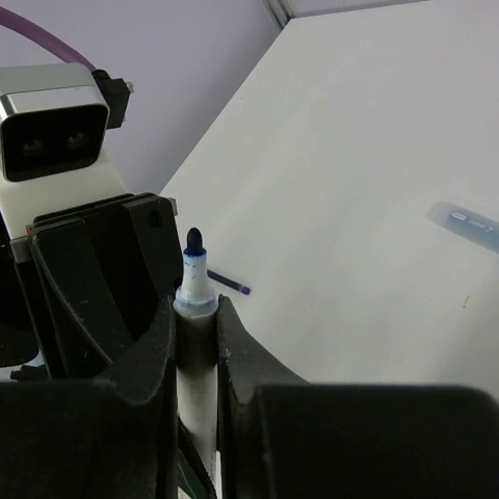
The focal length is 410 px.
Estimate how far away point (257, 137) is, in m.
0.65
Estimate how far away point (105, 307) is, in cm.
16.2
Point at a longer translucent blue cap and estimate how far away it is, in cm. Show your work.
Position in the image: (482, 229)
Edges: (479, 244), (490, 219)
Span in the image = √((490 − 479)² + (244 − 219)²) = 27 px
Actual span ≈ 2.5 cm
Distance from the camera = focal length × actual span ÷ span in the image = 410 × 2.5 ÷ 27 = 38.0 cm
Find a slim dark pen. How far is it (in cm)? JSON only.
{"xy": [228, 281], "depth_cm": 52.8}
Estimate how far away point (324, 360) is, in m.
0.40
